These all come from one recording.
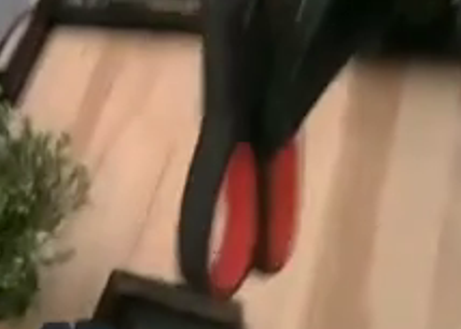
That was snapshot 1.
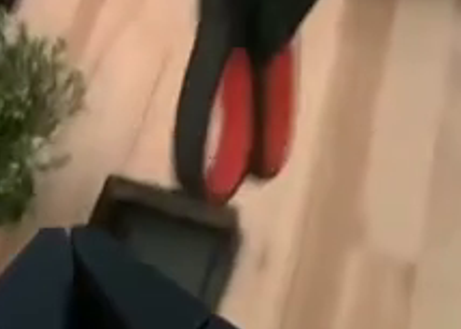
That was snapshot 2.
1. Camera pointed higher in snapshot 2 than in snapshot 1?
no
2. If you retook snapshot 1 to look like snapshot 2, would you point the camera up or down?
down
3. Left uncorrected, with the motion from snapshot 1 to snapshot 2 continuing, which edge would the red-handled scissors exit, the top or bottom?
top
